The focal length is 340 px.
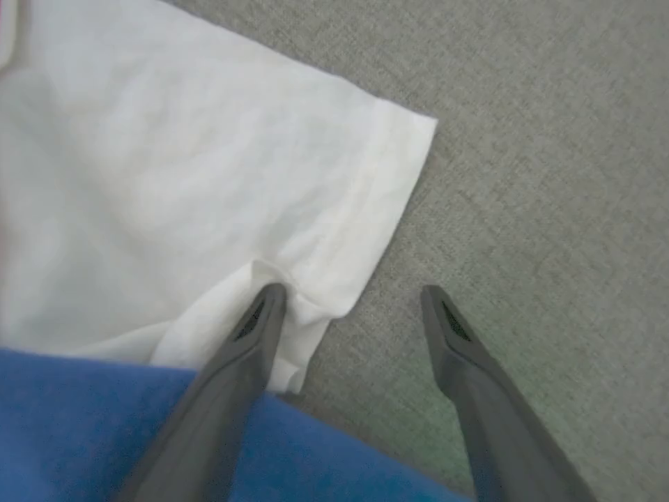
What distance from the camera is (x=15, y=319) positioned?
89mm

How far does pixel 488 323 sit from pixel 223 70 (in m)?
0.111

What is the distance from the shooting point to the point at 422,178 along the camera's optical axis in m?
0.106

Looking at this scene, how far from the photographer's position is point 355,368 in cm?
10.0

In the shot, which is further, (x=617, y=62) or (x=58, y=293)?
(x=617, y=62)

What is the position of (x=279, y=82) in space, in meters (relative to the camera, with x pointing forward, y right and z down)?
(0.104, -0.017, -0.051)

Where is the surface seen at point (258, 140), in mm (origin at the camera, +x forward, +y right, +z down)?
(101, -22, -32)

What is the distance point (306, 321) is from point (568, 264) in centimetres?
8.7

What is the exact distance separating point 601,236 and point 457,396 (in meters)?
0.081

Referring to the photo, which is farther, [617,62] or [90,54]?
[617,62]

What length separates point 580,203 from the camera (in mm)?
111

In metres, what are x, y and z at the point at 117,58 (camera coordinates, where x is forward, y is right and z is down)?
(0.100, -0.063, -0.056)

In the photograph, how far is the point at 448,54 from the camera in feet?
0.368

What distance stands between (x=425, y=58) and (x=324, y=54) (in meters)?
0.033

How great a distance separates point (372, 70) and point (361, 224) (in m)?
0.050

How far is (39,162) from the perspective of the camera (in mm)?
94

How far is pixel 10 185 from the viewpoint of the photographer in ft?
0.303

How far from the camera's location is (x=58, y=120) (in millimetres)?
96

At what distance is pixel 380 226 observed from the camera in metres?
0.102

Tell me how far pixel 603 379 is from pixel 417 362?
0.064m

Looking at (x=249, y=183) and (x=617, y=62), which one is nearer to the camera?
(x=249, y=183)
